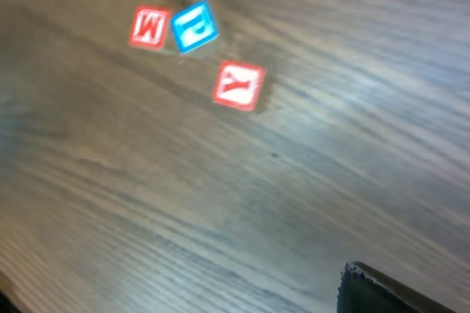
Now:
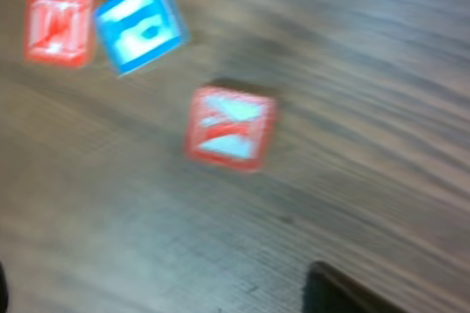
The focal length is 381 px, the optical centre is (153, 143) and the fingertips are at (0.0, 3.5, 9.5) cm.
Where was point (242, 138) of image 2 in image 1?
[245, 91]
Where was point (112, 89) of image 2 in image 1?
[175, 70]
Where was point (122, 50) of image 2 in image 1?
[183, 40]
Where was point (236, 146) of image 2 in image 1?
[241, 96]
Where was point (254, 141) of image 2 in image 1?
[251, 93]
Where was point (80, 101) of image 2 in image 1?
[153, 76]
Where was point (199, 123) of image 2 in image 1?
[221, 82]
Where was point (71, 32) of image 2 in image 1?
[156, 29]
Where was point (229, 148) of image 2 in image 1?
[237, 97]
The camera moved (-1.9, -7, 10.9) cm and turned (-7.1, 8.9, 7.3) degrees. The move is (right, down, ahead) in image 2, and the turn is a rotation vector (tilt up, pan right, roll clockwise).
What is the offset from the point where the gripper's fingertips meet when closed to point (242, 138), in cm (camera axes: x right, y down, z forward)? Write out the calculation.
Same point in image 1: (245, 91)
Lens distortion: small
Corrected for the turn = (245, 91) rotated by (7.1, -8.9, -7.3) degrees = (176, 36)
Parallax in y = 36 - 138 = -102 px
Pixels from centre = 36 - 143 = -107 px
Depth = (focal length × move down - pixels from centre × move ahead) / parallax = (381 × (-7) - (-107) × 10.9) / (-102) = (-2667 - (-1166.3)) / (-102) = -1500.7 / (-102) = 14.7 cm
Right of the camera = (x - centre x) × depth / focal length = (242 - 153) × 14.7 / 381 = 3.4 cm
Down from the camera = (y - centre y) × depth / focal length = (138 - 143) × 14.7 / 381 = -0.2 cm
From the fingertips = (right, down, depth) - fingertips = (3.4, -0.2, 14.7) - (0.0, 3.5, 9.5) = (3.4, -3.7, 5.2) cm
Between the fingers? no
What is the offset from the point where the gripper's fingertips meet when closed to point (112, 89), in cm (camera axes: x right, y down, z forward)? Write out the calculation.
Same point in image 1: (175, 70)
Lens distortion: small
Corrected for the turn = (175, 70) rotated by (7.1, -8.9, -7.3) degrees = (103, 21)
Parallax in y = 21 - 89 = -68 px
Pixels from centre = 21 - 143 = -122 px
Depth = (focal length × move down - pixels from centre × move ahead) / parallax = (381 × (-7) - (-122) × 10.9) / (-68) = (-2667 - (-1329.8)) / (-68) = -1337.2 / (-68) = 19.7 cm
Right of the camera = (x - centre x) × depth / focal length = (112 - 153) × 19.7 / 381 = -2.1 cm
Down from the camera = (y - centre y) × depth / focal length = (89 - 143) × 19.7 / 381 = -2.8 cm
From the fingertips = (right, down, depth) - fingertips = (-2.1, -2.8, 19.7) - (0.0, 3.5, 9.5) = (-2.1, -6.3, 10.2) cm
Between the fingers? no
